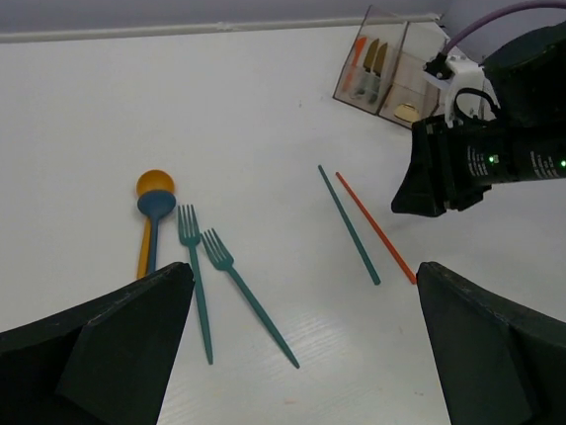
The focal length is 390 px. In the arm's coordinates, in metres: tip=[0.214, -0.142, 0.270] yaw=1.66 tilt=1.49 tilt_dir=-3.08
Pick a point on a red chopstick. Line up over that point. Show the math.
Red chopstick: at (400, 261)
Spot straight below the gripper: (242, 399)
Gap right in the image ≈ 0.182 m
Gap up in the image ≈ 0.170 m
Image right, in the arm's axes = (cos(yaw), sin(yaw)) = (cos(1.66), sin(1.66)) = (-0.089, 0.996)
Image up, in the arm's axes = (-sin(yaw), cos(yaw)) = (-0.996, -0.089)
Move = gap right * image right + gap up * image up = 0.182 * (-0.089, 0.996) + 0.170 * (-0.996, -0.089) = (-0.186, 0.166) m
New position = tip + move = (0.214, -0.142) + (-0.186, 0.166) = (0.028, 0.024) m
Length of the move = sqrt((-0.186)^2 + 0.166^2) = 0.249 m
Lined up to begin with (within 0.02 m)? 0.249 >= 0.02, so no
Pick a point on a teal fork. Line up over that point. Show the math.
Teal fork: at (222, 261)
Spot straight below the gripper: (242, 399)
Gap right in the image ≈ -0.037 m
Gap up in the image ≈ 0.141 m
Image right, in the arm's axes = (cos(yaw), sin(yaw)) = (cos(1.66), sin(1.66)) = (-0.089, 0.996)
Image up, in the arm's axes = (-sin(yaw), cos(yaw)) = (-0.996, -0.089)
Move = gap right * image right + gap up * image up = -0.037 * (-0.089, 0.996) + 0.141 * (-0.996, -0.089) = (-0.137, -0.049) m
New position = tip + move = (0.214, -0.142) + (-0.137, -0.049) = (0.077, -0.191) m
Length of the move = sqrt((-0.137)^2 + (-0.049)^2) = 0.145 m
Lined up to begin with (within 0.02 m)? 0.145 >= 0.02, so no
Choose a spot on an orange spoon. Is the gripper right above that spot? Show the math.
Orange spoon: at (152, 180)
Spot straight below the gripper: (242, 399)
Gap right in the image ≈ -0.129 m
Gap up in the image ≈ 0.228 m
Image right, in the arm's axes = (cos(yaw), sin(yaw)) = (cos(1.66), sin(1.66)) = (-0.089, 0.996)
Image up, in the arm's axes = (-sin(yaw), cos(yaw)) = (-0.996, -0.089)
Move = gap right * image right + gap up * image up = -0.129 * (-0.089, 0.996) + 0.228 * (-0.996, -0.089) = (-0.216, -0.149) m
New position = tip + move = (0.214, -0.142) + (-0.216, -0.149) = (-0.002, -0.291) m
Length of the move = sqrt((-0.216)^2 + (-0.149)^2) = 0.262 m
Lined up (within 0.02 m)? 0.262 >= 0.02, so no
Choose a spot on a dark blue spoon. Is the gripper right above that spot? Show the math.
Dark blue spoon: at (156, 203)
Spot straight below the gripper: (242, 399)
Gap right in the image ≈ -0.118 m
Gap up in the image ≈ 0.196 m
Image right, in the arm's axes = (cos(yaw), sin(yaw)) = (cos(1.66), sin(1.66)) = (-0.089, 0.996)
Image up, in the arm's axes = (-sin(yaw), cos(yaw)) = (-0.996, -0.089)
Move = gap right * image right + gap up * image up = -0.118 * (-0.089, 0.996) + 0.196 * (-0.996, -0.089) = (-0.185, -0.135) m
New position = tip + move = (0.214, -0.142) + (-0.185, -0.135) = (0.029, -0.277) m
Length of the move = sqrt((-0.185)^2 + (-0.135)^2) = 0.229 m
Lined up (within 0.02 m)? 0.229 >= 0.02, so no
